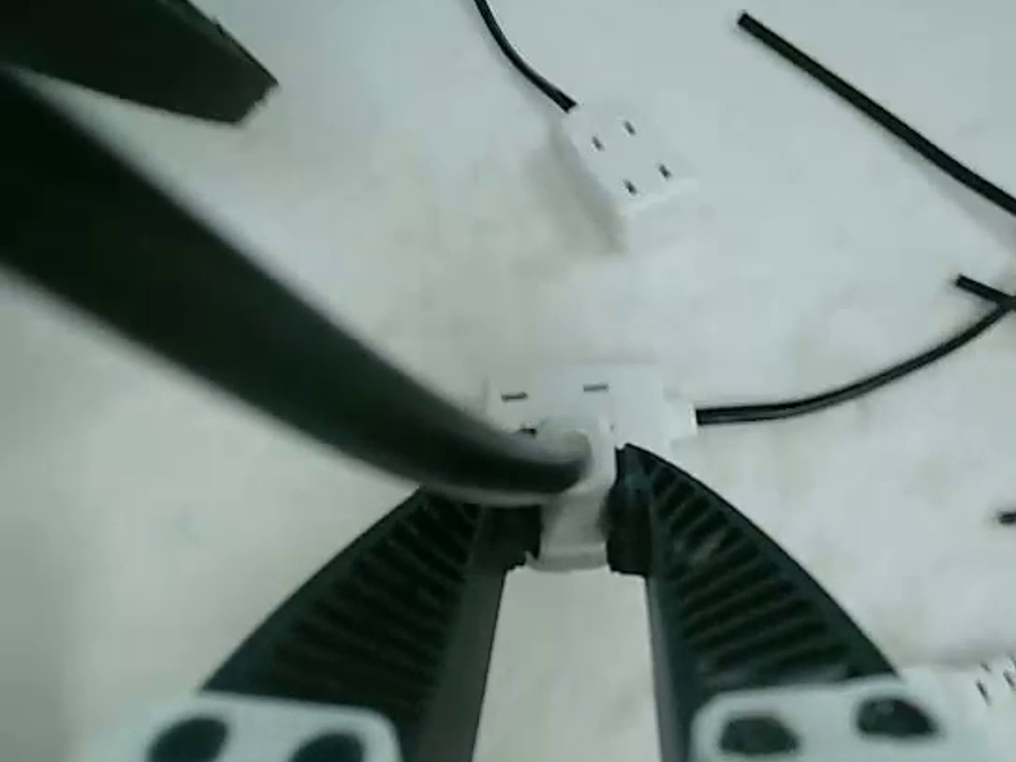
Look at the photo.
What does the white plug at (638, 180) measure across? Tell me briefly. 29 millimetres or so.
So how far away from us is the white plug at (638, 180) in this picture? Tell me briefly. Maybe 264 millimetres.
